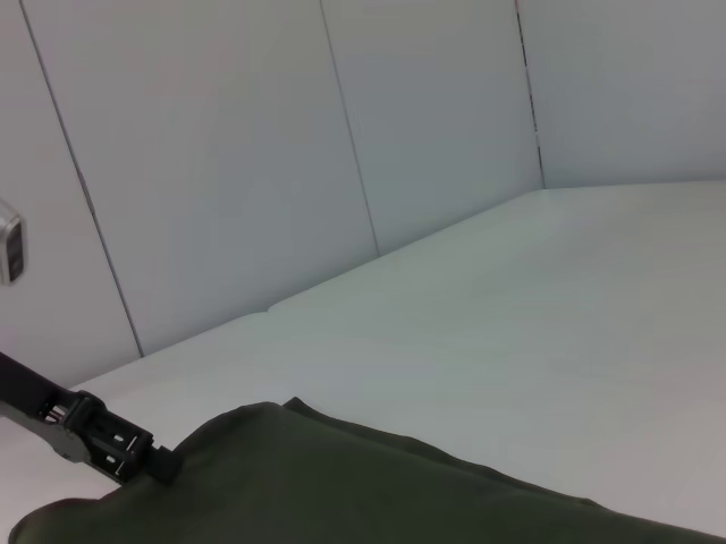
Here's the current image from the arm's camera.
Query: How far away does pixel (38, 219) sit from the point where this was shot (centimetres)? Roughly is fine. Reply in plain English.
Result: Relative to the camera, pixel (38, 219) sits at a depth of 77 cm.
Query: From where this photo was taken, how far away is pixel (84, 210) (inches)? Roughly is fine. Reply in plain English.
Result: The camera is separated from pixel (84, 210) by 31 in.
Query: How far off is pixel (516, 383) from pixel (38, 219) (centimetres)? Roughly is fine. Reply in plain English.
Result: The estimated distance from pixel (516, 383) to pixel (38, 219) is 56 cm.
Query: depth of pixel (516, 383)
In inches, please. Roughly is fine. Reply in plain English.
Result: The distance from the camera to pixel (516, 383) is 21 in.
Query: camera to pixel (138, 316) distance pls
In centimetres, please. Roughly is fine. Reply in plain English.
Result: The estimated depth of pixel (138, 316) from the camera is 85 cm.
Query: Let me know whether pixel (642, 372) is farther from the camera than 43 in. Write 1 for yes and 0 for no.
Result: 0
